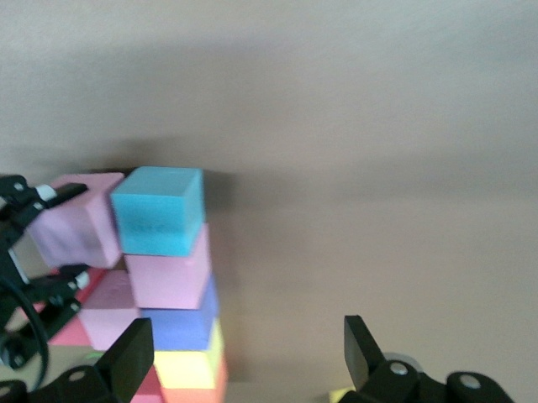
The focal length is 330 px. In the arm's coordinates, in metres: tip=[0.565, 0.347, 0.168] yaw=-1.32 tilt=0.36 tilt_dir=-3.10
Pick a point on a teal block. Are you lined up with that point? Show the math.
Teal block: pixel (160, 211)
Spot straight below the gripper: (270, 186)
Error right in the picture: about -0.084 m
Error up in the picture: about 0.005 m (measured parallel to the ground, though from here the point appears below the landing spot)
Picture right, in the arm's axes = (cos(yaw), sin(yaw)) = (cos(-1.32), sin(-1.32)) = (0.248, -0.969)
Picture up, in the arm's axes = (-sin(yaw), cos(yaw)) = (0.969, 0.248)
Move = error right * picture right + error up * picture up = -0.084 * (0.248, -0.969) + 0.005 * (0.969, 0.248) = (-0.016, 0.083) m
Target = tip + move = (0.565, 0.347) + (-0.016, 0.083) = (0.549, 0.430) m
Distance to move = sqrt((-0.016)^2 + 0.083^2) = 0.085 m
Lined up (within 0.02 m)? 0.085 >= 0.02, so no
